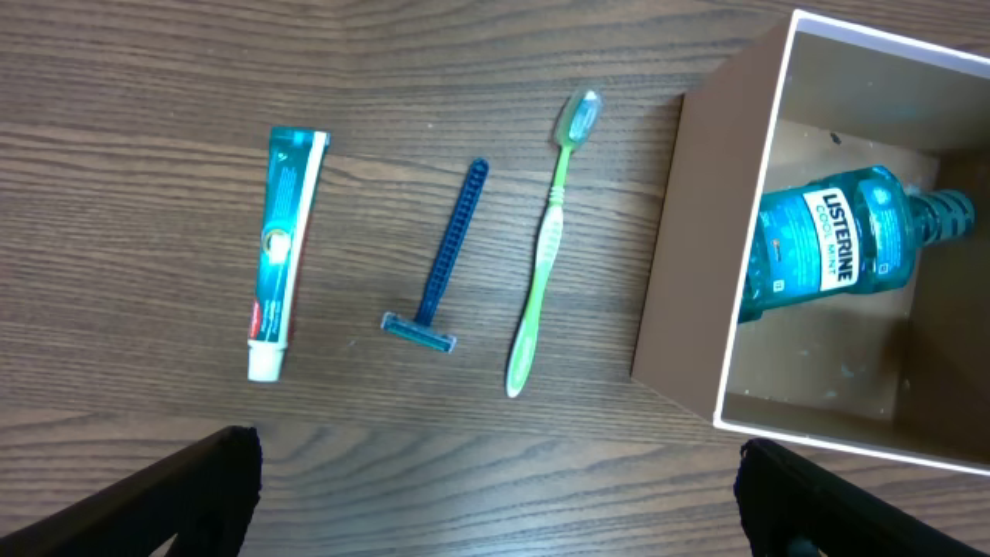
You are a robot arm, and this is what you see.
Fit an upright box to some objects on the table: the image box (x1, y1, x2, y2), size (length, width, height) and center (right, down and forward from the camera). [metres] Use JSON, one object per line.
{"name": "toothpaste tube", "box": [248, 127, 329, 382], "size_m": [0.142, 0.030, 0.022], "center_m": [-0.122, -0.015, 0.283]}
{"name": "green toothbrush", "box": [506, 90, 603, 398], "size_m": [0.183, 0.021, 0.020], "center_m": [0.032, -0.020, 0.299]}

